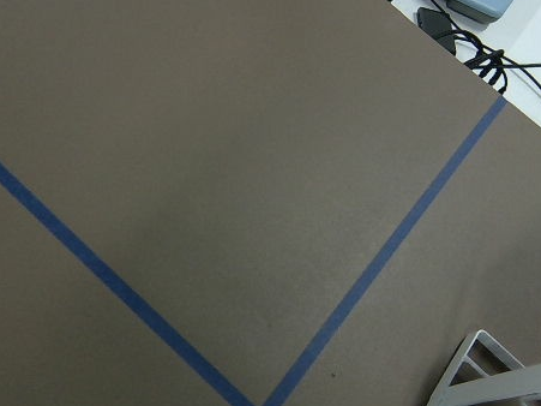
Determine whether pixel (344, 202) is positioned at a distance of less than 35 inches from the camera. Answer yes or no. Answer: yes
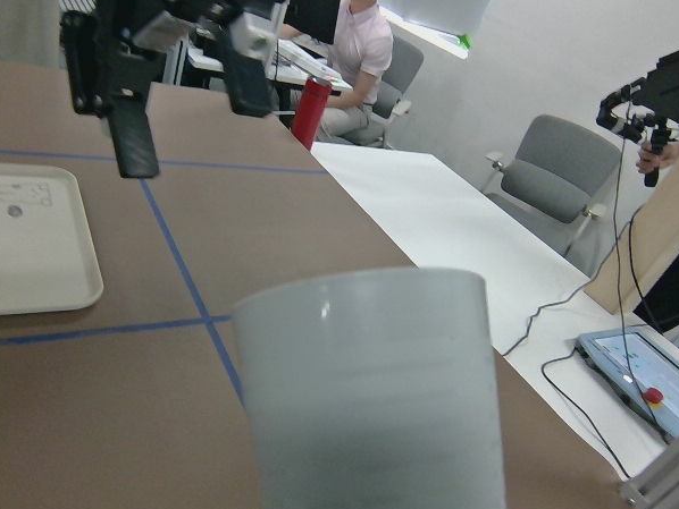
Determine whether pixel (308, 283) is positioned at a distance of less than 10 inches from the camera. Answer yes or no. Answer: yes
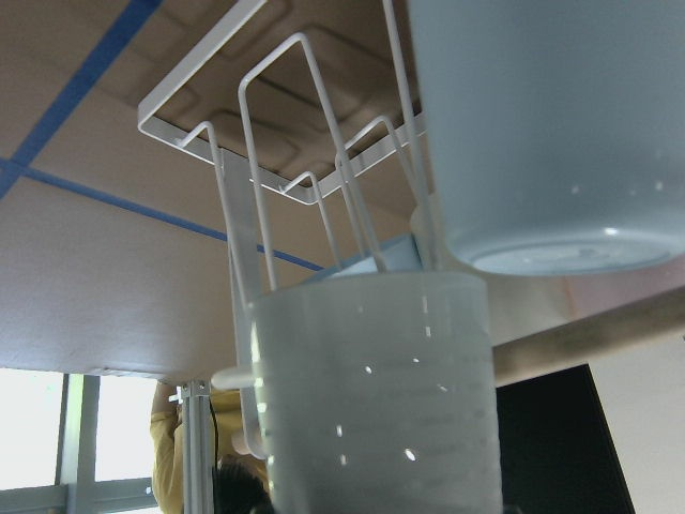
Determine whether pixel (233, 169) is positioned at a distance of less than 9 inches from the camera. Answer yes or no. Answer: no
